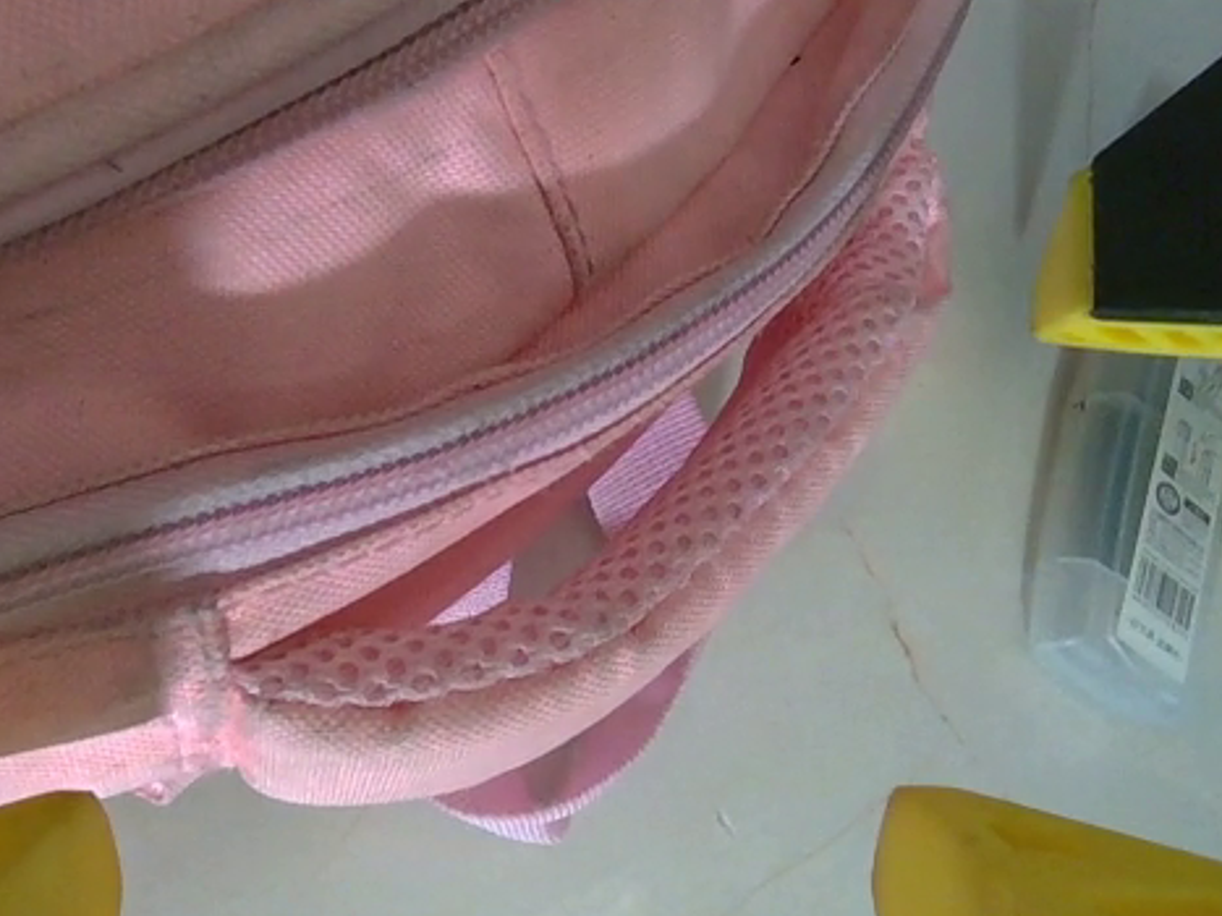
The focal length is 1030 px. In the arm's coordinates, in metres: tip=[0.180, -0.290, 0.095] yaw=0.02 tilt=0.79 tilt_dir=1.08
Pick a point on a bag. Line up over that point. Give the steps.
Bag: at (205, 260)
Where the gripper would land: (410, 820)
Offset right in the picture ≈ -0.027 m
Offset up in the picture ≈ 0.056 m
Picture right, in the arm's axes = (cos(yaw), sin(yaw)) = (cos(0.02), sin(0.02)) = (1.000, 0.020)
Picture up, in the arm's axes = (-sin(yaw), cos(yaw)) = (-0.020, 1.000)
Move = offset right * picture right + offset up * picture up = -0.027 * (1.000, 0.020) + 0.056 * (-0.020, 1.000) = (-0.028, 0.055) m
Goal = tip + move = (0.180, -0.290) + (-0.028, 0.055) = (0.152, -0.235) m
Distance to move = sqrt((-0.028)^2 + 0.055^2) = 0.062 m
Lined up already (within 0.02 m)? 0.062 >= 0.02, so no
